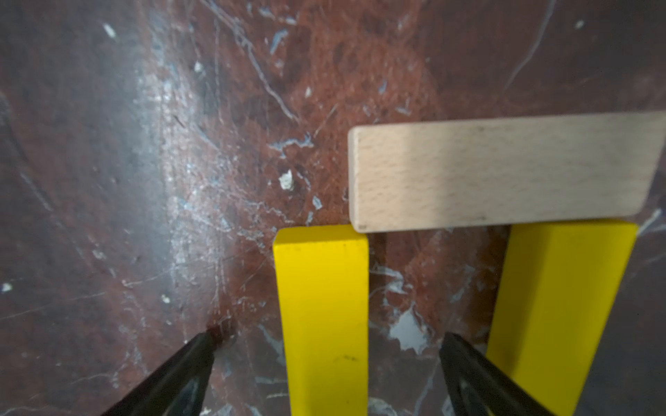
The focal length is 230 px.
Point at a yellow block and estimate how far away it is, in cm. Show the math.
Location: (320, 254)
Endpoints: (281, 320), (367, 320)
Apparent span = 367 − 281 = 86 px
Actual span ≈ 2.9 cm
Distance = focal length × actual span ÷ apparent span = 230 × 2.9 ÷ 86 = 7.8 cm
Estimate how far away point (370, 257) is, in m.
0.090
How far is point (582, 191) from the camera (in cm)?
7.0
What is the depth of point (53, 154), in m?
0.076
